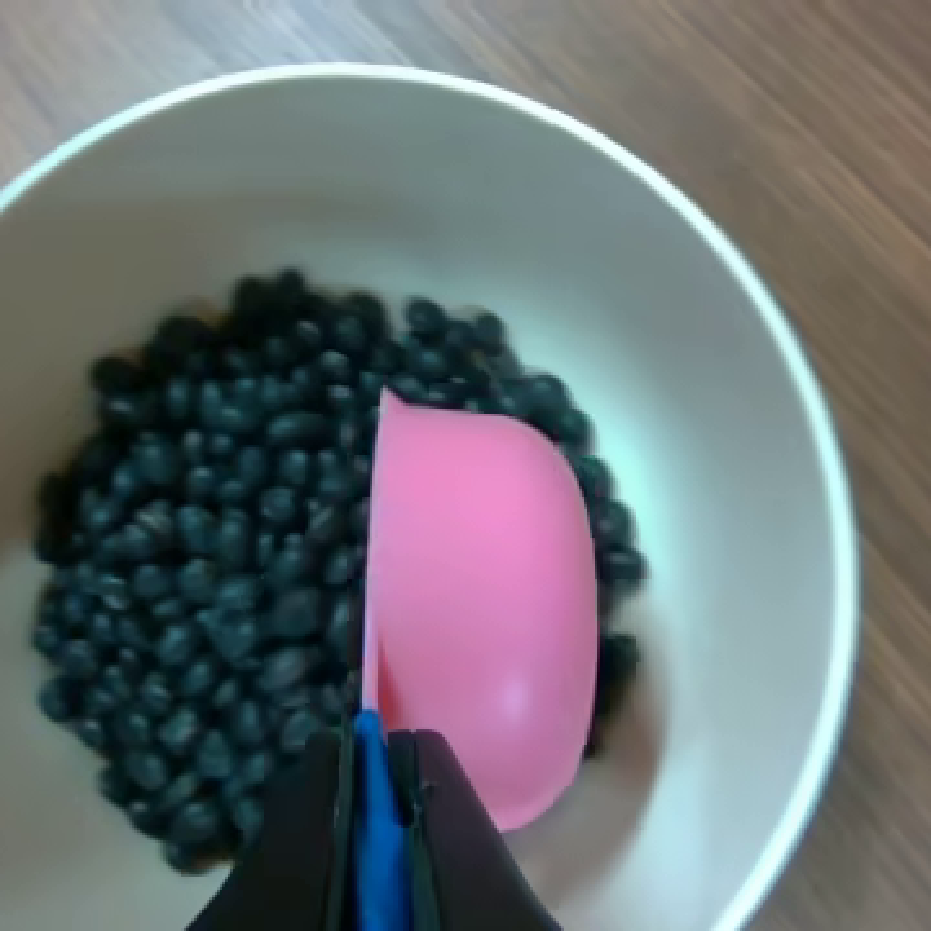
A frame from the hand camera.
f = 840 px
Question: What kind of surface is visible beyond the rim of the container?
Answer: A brown wood-grain surface

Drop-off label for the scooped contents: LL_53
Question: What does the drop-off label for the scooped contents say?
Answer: The drop-off label says LL_53.

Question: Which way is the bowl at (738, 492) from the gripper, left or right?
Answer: Right

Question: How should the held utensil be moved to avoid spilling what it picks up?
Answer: Slowly, keeping it level

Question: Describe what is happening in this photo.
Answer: A gripper with dark fingers holds the blue handle of a tool with a pink head. The tool is over a pile of small, dark, bean-like pieces in a round, pale bowl.

